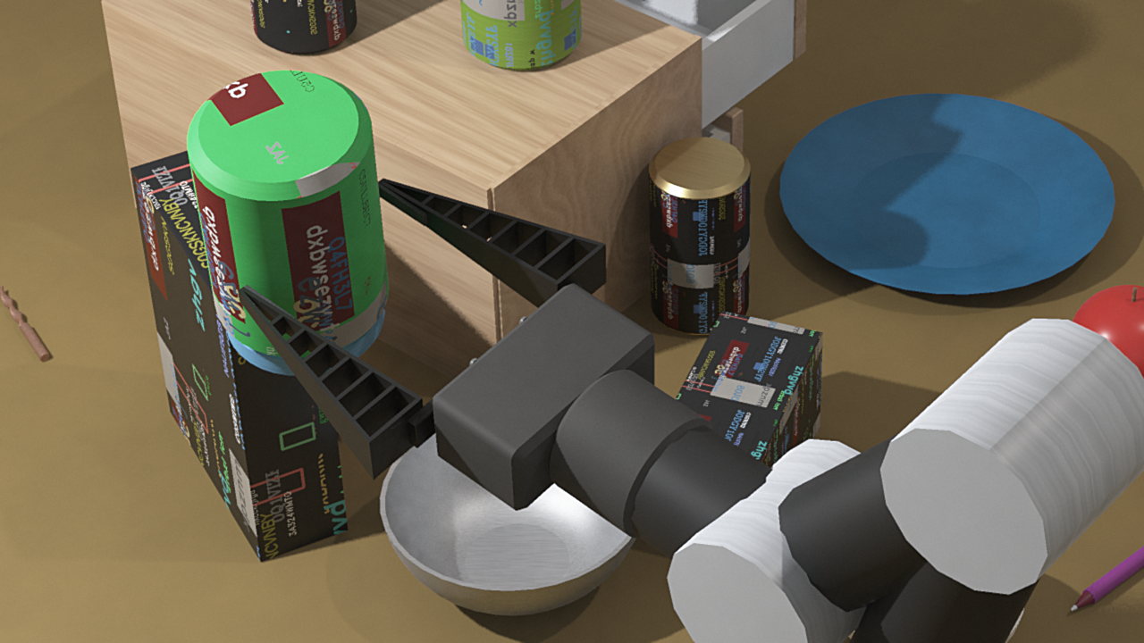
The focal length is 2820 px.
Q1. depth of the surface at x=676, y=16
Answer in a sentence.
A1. The z-distance from the camera to the surface at x=676, y=16 is 2.0 m.

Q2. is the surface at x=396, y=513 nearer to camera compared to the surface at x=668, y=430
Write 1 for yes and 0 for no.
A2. 0

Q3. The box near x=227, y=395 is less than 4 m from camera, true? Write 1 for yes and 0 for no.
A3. 1

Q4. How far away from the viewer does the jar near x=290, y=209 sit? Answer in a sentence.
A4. From the lens, the jar near x=290, y=209 is about 1.3 m away.

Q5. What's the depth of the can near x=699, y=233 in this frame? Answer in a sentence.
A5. The distance between the lens and the can near x=699, y=233 is 1.8 m.

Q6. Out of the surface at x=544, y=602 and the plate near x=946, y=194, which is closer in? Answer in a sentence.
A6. In this photo, of the surface at x=544, y=602 and the plate near x=946, y=194, the one closer to the camera is the surface at x=544, y=602.

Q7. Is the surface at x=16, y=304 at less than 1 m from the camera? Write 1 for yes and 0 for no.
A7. 0

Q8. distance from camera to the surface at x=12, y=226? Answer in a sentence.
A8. The range from the camera to the surface at x=12, y=226 is 2.0 m.

